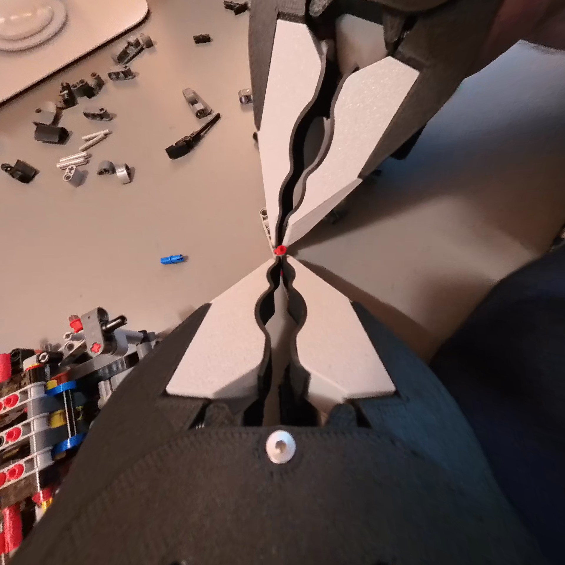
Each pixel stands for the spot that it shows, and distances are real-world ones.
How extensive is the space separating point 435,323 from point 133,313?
198 millimetres

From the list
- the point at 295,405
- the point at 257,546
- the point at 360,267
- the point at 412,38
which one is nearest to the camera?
the point at 257,546

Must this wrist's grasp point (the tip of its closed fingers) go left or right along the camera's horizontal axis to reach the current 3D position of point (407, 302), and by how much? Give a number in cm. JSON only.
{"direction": "right", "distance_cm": 8.0}

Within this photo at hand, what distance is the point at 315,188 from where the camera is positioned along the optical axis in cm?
12.2

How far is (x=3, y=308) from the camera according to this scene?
0.556 ft

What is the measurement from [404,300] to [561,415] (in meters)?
0.082

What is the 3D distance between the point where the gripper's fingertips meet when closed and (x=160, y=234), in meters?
0.098

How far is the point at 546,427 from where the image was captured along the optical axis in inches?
3.17

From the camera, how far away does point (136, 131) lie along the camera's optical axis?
0.687 feet

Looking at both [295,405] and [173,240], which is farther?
[173,240]

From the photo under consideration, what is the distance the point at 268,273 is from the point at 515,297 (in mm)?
128

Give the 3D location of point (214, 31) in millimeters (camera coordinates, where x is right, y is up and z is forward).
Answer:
(-69, 256, 241)

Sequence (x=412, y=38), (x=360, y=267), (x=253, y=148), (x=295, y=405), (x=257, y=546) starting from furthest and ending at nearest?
(x=253, y=148) > (x=360, y=267) > (x=295, y=405) > (x=412, y=38) > (x=257, y=546)

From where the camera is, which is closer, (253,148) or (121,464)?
(121,464)

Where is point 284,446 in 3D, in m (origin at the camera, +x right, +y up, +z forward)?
(0.000, -0.036, 0.051)

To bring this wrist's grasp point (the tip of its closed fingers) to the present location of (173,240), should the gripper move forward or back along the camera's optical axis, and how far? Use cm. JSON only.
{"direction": "forward", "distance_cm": 2.5}

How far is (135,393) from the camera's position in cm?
6.3

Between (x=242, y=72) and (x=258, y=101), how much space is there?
15.4 cm

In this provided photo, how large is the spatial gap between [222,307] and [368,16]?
0.128 m

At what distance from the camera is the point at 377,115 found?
0.098 metres

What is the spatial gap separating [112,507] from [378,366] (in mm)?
66

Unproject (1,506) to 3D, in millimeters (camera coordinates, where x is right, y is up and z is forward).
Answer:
(-124, -99, 104)

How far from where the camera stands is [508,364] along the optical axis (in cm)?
9.9

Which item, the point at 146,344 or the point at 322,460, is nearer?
the point at 322,460

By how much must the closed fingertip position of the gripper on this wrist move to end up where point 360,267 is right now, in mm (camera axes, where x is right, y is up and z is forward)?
(53, -6, 10)

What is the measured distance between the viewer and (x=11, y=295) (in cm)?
17.2

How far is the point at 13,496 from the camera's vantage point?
0.105 meters
